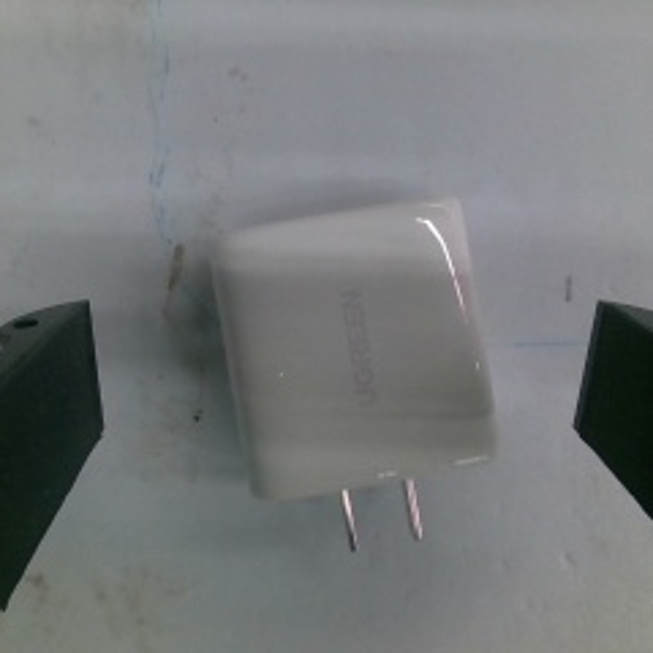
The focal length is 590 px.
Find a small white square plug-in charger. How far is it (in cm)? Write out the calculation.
Location: (344, 287)
Opposite edges: (333, 216), (376, 482)
Size in the image = sqrt((376 - 333)^2 + (482 - 216)^2) = 269 px
Physical size ≈ 4.8 cm
Distance from the camera = focal length * physical size / size in the image = 590 * 4.8 / 269 = 10.5 cm
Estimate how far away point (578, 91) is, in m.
0.128
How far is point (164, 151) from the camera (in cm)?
12.8
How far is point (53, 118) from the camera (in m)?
0.128
